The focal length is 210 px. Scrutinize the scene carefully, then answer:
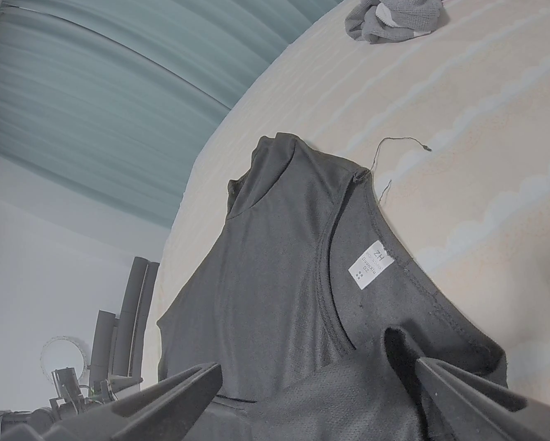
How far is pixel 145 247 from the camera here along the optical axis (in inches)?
92.18

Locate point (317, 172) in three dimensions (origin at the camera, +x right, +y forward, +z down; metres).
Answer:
(0.044, 0.223, -0.051)

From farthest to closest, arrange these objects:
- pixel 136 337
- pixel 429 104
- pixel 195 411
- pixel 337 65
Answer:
1. pixel 136 337
2. pixel 337 65
3. pixel 429 104
4. pixel 195 411

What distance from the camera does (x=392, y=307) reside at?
112 millimetres

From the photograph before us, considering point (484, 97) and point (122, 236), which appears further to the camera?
point (122, 236)

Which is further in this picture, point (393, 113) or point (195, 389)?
point (393, 113)

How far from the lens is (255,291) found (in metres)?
0.233

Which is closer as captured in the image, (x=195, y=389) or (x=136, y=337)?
(x=195, y=389)

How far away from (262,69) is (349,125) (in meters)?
1.355

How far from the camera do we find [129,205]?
7.592 feet

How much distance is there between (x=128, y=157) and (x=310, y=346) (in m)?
2.310

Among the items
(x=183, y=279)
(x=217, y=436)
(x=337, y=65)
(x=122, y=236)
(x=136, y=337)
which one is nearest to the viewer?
(x=217, y=436)

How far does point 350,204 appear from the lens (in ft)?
0.589

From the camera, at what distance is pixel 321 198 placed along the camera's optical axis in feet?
0.688

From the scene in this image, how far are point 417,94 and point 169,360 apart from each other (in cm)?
62.9

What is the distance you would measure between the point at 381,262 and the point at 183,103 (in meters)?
1.784

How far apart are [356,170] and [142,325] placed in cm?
226.5

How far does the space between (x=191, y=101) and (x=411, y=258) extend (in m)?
1.760

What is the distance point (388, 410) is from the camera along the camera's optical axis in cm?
7.2

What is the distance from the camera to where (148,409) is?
1.77 inches

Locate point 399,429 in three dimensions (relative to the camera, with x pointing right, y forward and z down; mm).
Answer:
(59, 63, 104)

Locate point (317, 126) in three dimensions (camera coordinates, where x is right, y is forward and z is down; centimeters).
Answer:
(5.6, 29.0, -13.3)

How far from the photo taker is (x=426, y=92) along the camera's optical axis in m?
0.162
